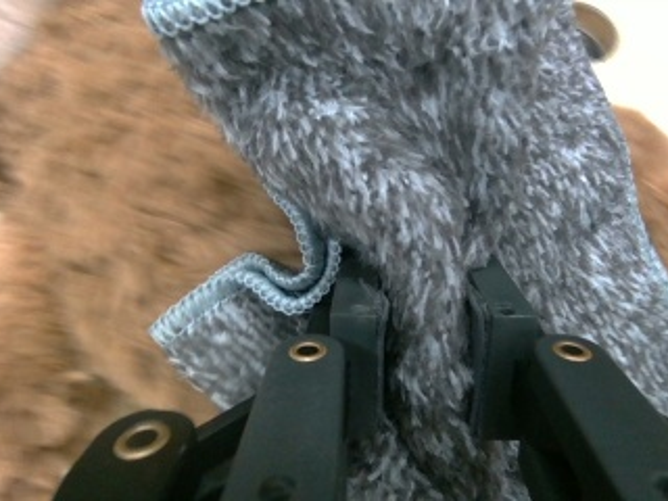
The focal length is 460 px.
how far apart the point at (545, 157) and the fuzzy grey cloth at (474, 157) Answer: About 3.2 centimetres.
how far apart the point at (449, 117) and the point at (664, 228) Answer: About 17.4 centimetres.
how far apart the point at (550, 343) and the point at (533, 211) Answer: About 4.4 centimetres.
